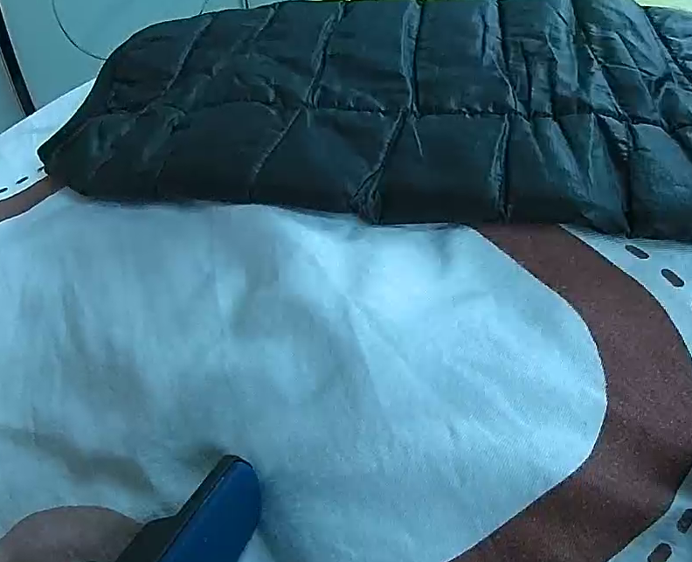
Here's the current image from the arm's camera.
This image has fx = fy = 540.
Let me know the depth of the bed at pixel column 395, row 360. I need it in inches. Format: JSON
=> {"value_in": 4.5}
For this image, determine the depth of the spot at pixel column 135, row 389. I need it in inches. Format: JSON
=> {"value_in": 4.8}
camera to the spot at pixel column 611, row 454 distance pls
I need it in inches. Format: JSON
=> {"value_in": 3.6}
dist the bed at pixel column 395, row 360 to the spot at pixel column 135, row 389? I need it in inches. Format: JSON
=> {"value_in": 2.5}
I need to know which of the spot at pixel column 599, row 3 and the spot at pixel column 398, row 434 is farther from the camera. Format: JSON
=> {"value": "spot at pixel column 599, row 3"}
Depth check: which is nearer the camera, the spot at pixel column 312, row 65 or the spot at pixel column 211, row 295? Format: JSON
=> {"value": "spot at pixel column 211, row 295"}
